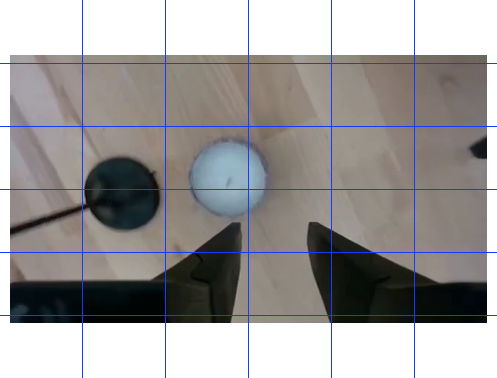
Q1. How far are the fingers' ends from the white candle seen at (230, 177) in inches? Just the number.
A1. 3.2

